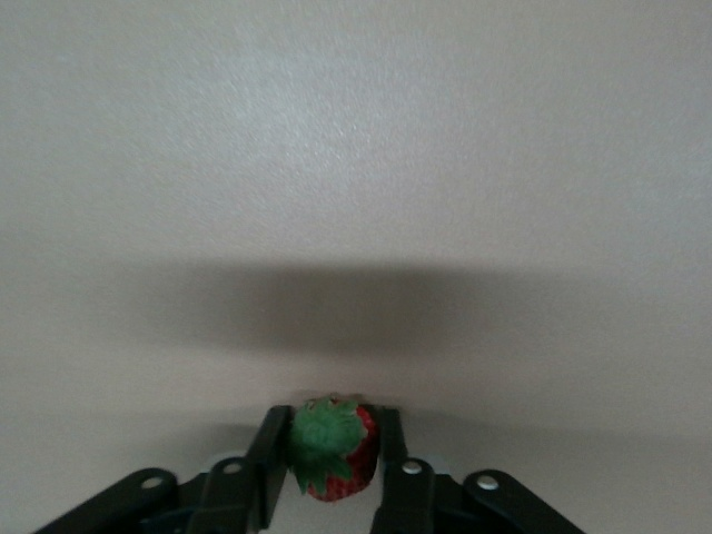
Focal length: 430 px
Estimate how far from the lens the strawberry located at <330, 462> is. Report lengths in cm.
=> 13.4 cm.
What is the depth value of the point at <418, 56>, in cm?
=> 13.7 cm.
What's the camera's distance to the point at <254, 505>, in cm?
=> 10.7 cm.
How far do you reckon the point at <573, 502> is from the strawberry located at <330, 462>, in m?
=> 0.098 m.
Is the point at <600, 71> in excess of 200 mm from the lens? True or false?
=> False.
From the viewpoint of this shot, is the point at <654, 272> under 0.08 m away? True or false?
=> False.
